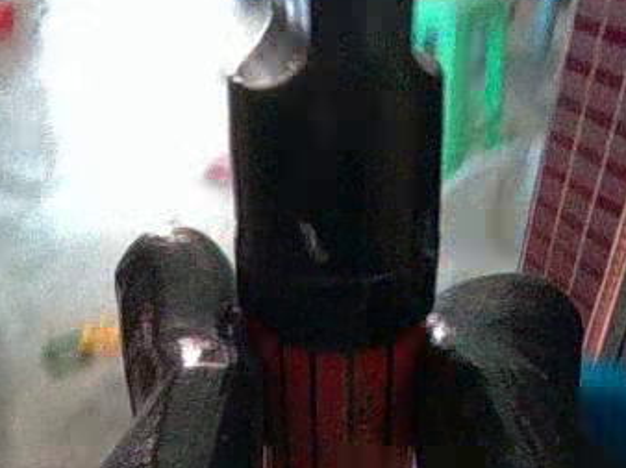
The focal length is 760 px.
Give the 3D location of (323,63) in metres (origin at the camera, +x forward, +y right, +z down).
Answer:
(0.071, 0.001, -0.016)

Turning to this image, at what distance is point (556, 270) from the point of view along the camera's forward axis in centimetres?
106.5

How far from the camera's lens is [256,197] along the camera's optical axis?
3.15 inches

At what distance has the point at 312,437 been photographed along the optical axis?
3.59 inches

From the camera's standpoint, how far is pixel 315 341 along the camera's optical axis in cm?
8.4

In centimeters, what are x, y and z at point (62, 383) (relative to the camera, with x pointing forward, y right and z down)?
(120.6, -41.2, 24.6)

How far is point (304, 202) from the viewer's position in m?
0.077

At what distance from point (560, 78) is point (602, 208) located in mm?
175

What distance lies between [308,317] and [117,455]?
1.00 inches

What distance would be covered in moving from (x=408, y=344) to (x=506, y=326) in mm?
13

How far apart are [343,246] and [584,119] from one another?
0.960 meters

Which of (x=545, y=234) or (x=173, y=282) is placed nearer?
(x=173, y=282)

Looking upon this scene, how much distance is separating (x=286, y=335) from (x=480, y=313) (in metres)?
0.025

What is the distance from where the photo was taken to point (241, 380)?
7.8cm

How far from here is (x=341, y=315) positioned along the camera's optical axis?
8.2 centimetres

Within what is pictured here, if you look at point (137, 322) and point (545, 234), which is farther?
point (545, 234)

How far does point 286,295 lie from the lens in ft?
0.270

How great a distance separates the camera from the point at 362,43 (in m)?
0.071

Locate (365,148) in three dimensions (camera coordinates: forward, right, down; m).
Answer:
(0.074, 0.005, -0.008)

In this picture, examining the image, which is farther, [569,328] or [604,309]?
[604,309]
